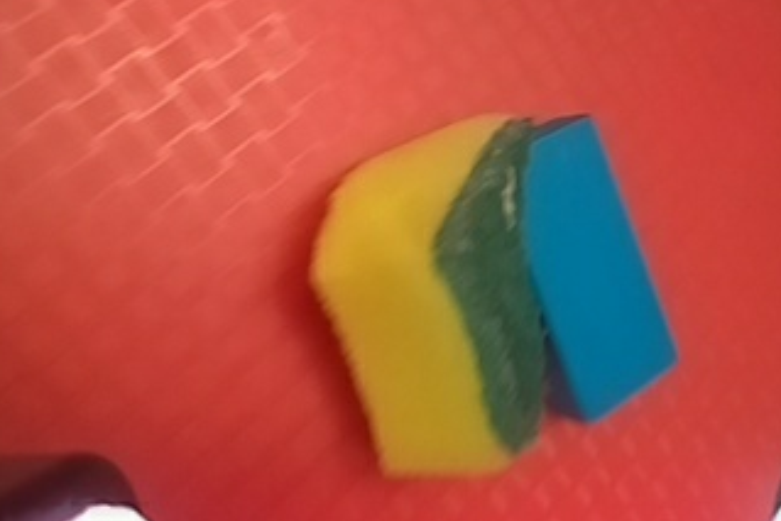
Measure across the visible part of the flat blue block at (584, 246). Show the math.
Actual size ≈ 6.2 cm
Edge pixels: (551, 127), (627, 400)
Size in the image = √((627 - 551)² + (400 - 127)²) = 283 px
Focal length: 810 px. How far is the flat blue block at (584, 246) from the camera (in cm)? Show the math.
Depth = focal length · actual size / size in the image = 810 · 6.2 / 283 = 17.7 cm
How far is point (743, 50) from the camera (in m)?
0.216
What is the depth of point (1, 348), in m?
0.137
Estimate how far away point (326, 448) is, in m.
0.163
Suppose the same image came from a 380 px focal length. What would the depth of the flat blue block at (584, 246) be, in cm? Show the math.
Depth = focal length · actual size / size in the image = 380 · 6.2 / 283 = 8.3 cm
